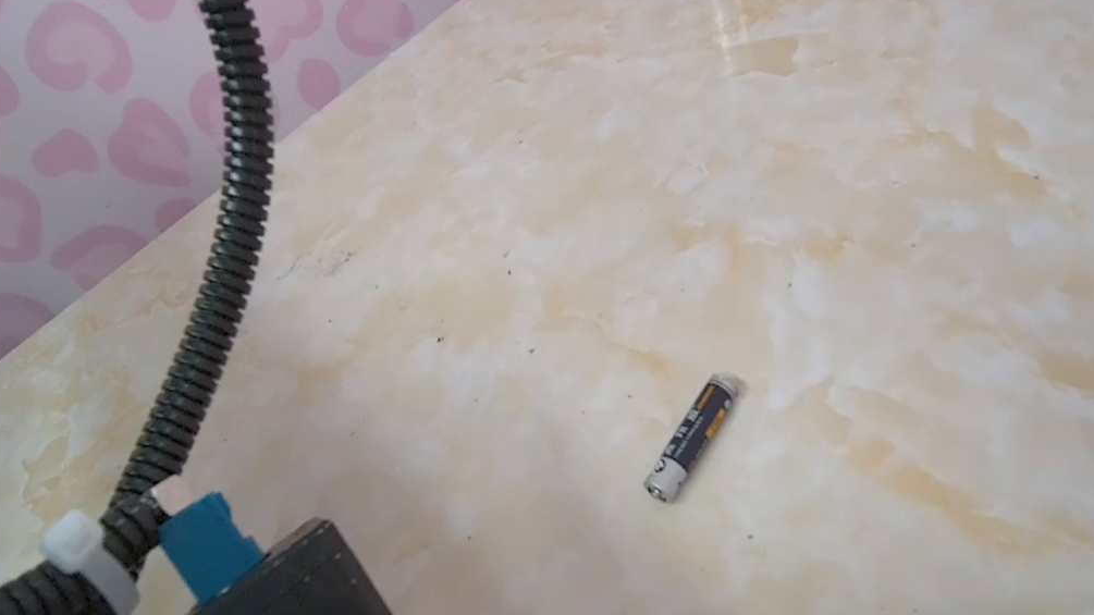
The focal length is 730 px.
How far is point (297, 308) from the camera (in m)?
0.37
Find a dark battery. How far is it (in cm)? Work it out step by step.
Position in the image: (704, 418)
Opposite edges: (654, 496), (731, 376)
Apparent span = sqrt((731 - 654)^2 + (496 - 376)^2) = 143 px
Physical span ≈ 4.5 cm
Depth = focal length * physical span / apparent span = 730 * 4.5 / 143 = 23.0 cm
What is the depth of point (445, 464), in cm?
27.0
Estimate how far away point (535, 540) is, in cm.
23.6
